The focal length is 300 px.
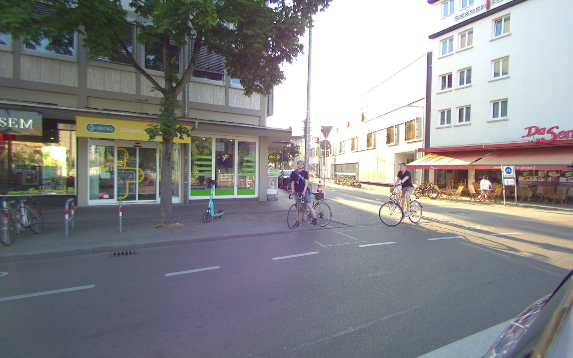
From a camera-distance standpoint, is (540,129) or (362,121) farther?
(362,121)

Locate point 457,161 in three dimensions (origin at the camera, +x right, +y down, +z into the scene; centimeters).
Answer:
(1200, -93, 2039)

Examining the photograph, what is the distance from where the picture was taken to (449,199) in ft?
60.9

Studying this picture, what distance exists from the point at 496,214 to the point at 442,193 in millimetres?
9823

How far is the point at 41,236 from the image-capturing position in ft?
21.6

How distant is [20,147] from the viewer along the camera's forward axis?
10778 mm

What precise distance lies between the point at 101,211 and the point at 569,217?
16.6 metres

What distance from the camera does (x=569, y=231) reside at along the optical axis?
785 centimetres

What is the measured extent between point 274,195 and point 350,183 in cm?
2309

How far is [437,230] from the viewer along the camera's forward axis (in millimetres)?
7930

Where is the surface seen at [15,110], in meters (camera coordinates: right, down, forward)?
(-7.76, -1.81, 8.61)

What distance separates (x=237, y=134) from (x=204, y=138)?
3136mm

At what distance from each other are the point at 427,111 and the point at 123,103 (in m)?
23.6

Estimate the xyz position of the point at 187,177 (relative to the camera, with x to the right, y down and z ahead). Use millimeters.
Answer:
(-3975, 69, 12335)

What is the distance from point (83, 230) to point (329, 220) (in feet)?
21.3

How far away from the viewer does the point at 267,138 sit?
52.1 feet

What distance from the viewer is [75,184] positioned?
1046 centimetres

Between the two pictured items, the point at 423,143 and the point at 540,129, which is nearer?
the point at 540,129

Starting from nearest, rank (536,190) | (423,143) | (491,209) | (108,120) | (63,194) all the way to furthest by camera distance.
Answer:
(108,120), (63,194), (491,209), (536,190), (423,143)

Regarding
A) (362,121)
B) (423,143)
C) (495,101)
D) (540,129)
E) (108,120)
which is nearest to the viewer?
(108,120)

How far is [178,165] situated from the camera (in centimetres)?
1259

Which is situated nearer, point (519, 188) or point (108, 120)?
point (108, 120)

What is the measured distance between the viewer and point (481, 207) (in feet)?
45.3
